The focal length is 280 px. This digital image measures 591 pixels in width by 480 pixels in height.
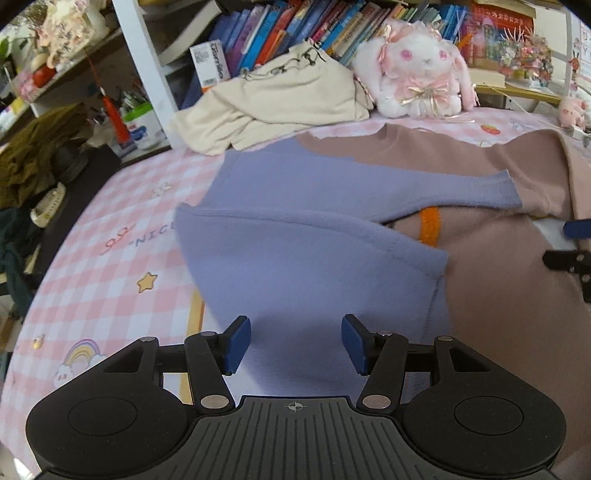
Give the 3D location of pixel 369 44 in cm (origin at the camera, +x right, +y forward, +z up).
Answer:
(11.9, 34.2, 34.3)

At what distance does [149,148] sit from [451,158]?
0.606 metres

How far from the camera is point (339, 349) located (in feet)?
0.502

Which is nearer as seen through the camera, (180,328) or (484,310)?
(484,310)

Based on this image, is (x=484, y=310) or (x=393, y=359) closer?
(x=393, y=359)

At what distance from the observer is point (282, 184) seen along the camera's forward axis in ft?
0.965

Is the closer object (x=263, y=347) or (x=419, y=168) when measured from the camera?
(x=263, y=347)

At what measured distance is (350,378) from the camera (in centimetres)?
14.2

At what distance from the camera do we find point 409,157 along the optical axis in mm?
295

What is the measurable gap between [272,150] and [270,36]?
0.287 m

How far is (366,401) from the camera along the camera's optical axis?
2.37 inches

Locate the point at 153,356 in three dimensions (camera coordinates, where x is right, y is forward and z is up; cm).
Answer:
(-4.7, 7.8, -3.4)

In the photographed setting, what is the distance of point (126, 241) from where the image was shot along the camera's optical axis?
311mm

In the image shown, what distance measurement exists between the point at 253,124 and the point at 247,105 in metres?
0.037

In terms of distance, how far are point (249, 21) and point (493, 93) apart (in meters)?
0.519

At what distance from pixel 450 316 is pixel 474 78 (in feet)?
1.783

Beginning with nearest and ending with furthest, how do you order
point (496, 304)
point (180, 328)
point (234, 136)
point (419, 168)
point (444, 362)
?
point (444, 362)
point (496, 304)
point (180, 328)
point (419, 168)
point (234, 136)

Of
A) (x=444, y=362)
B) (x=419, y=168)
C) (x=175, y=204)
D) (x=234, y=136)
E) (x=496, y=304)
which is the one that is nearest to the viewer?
(x=444, y=362)

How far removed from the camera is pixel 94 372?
0.202ft

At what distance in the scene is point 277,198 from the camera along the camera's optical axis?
0.281m

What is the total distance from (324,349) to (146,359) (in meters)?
0.105

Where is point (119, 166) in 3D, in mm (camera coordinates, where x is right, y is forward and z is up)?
(-418, 531, 208)

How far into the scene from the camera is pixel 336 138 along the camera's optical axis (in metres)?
0.358
